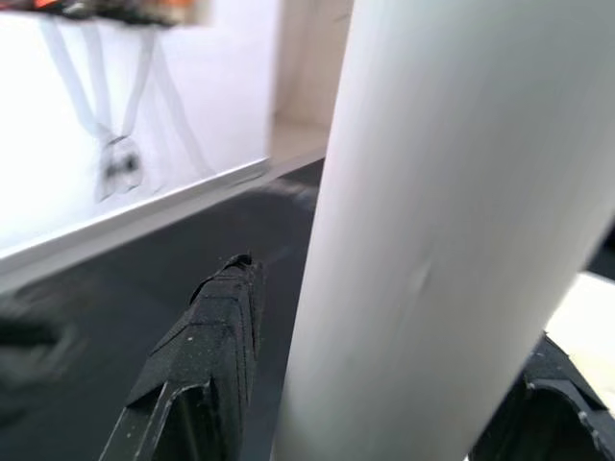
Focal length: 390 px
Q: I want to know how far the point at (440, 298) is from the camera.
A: 5 cm
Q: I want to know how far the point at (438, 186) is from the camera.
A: 5 cm
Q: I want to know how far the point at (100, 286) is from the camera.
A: 39 cm
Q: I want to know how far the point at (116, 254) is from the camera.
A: 44 cm
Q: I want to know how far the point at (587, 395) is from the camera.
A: 6 cm
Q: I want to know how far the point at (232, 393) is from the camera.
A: 7 cm
